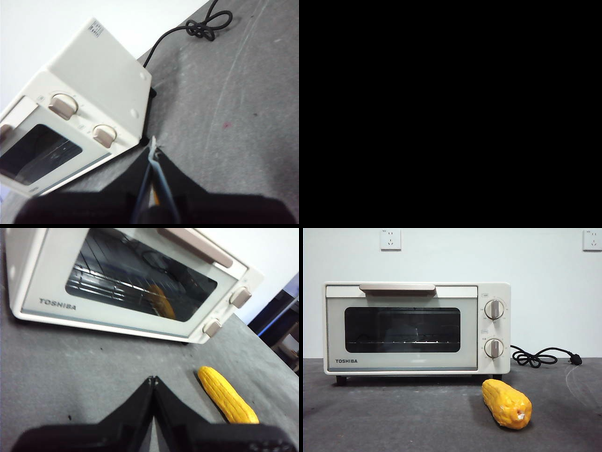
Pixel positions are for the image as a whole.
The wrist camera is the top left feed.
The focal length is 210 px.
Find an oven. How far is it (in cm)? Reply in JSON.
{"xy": [103, 65], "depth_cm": 35.3}
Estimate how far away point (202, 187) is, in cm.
24.0
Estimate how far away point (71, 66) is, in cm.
29.8
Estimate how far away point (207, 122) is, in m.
0.303
